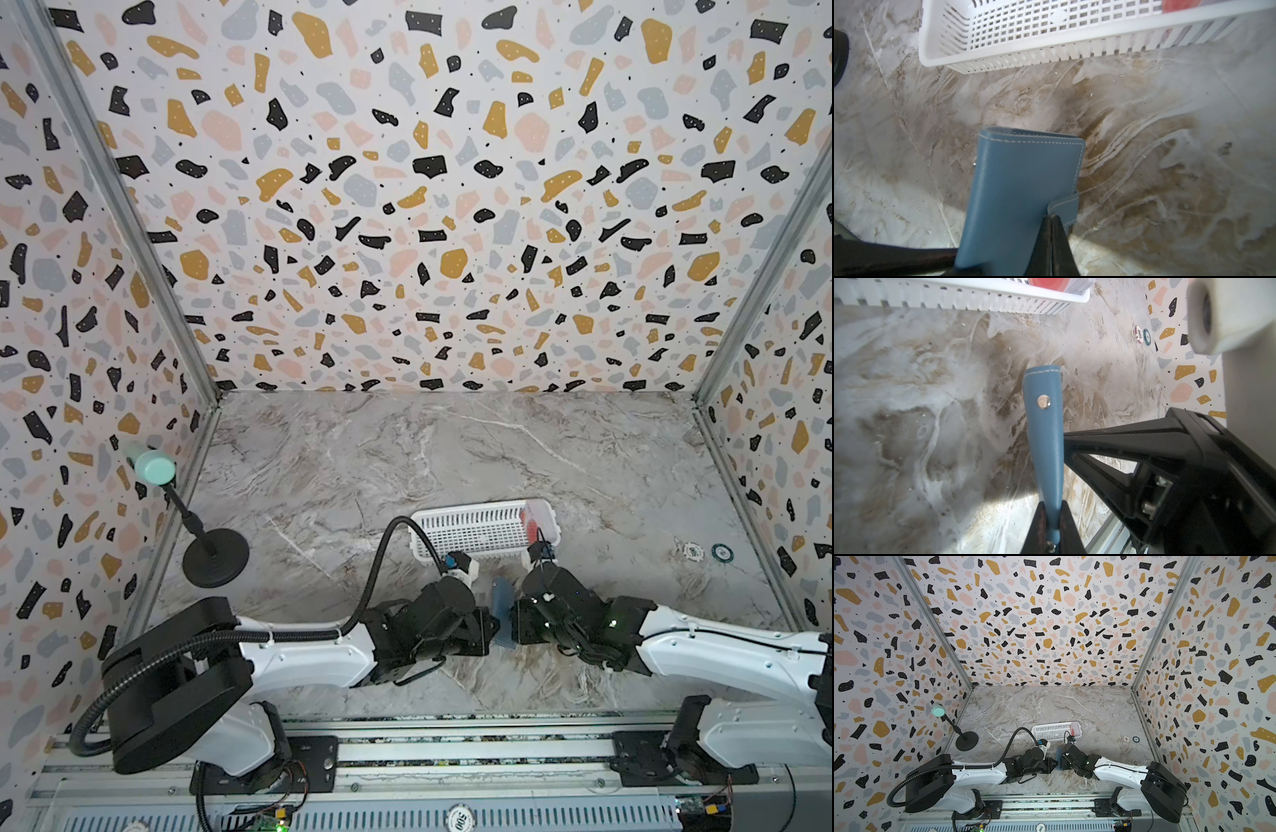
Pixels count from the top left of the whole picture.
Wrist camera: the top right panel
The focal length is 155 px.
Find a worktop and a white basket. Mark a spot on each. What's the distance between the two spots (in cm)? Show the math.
Worktop: at (1145, 143), depth ~ 11.7 cm
White basket: at (1001, 54), depth ~ 12.1 cm
Gap across the image ~ 12.8 cm
Depth gap = 12.1 - 11.7 = 0.4 cm
Distance = sqrt(gap across the image**2 + depth gap**2) = sqrt(12.8**2 + 0.4**2) = 12.8 cm
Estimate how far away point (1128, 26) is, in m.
0.089
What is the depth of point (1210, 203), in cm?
10.2
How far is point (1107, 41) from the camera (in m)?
0.110
